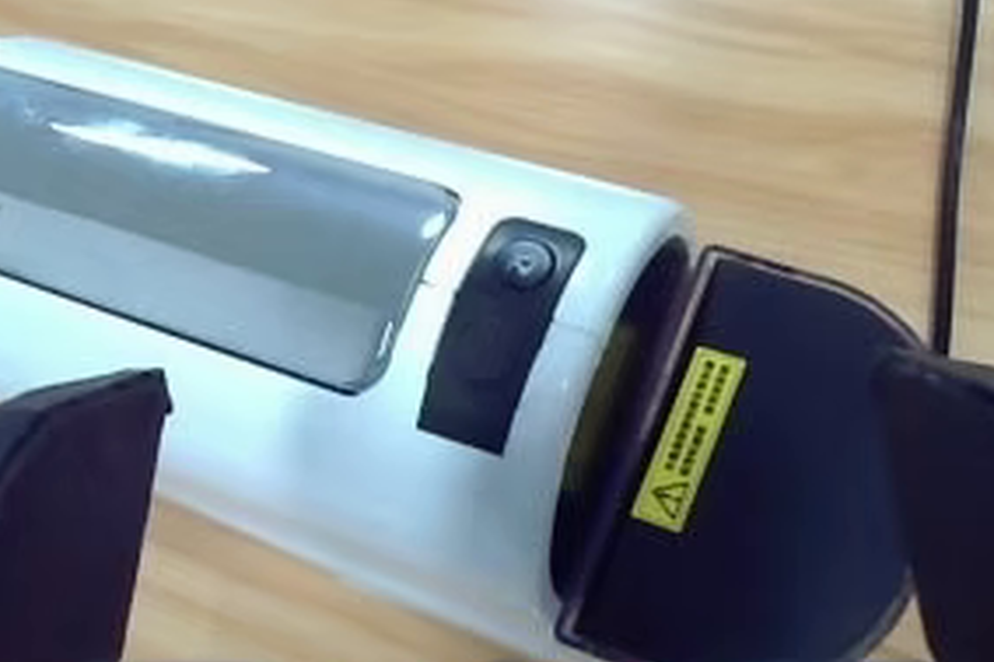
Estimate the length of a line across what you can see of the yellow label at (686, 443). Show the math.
Physical size ≈ 4.3 cm
Opposite edges: (656, 522), (720, 355)
Size in pixels = √((720 - 656)² + (522 - 355)²) = 179 px
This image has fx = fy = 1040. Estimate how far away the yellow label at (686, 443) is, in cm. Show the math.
Depth = focal length · physical size / size in pixels = 1040 · 4.3 / 179 = 25.0 cm
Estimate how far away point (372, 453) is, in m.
0.21
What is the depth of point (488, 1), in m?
0.51
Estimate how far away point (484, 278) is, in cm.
20.7
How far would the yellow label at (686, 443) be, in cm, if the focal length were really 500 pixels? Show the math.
Depth = focal length · physical size / size in pixels = 500 · 4.3 / 179 = 12.0 cm
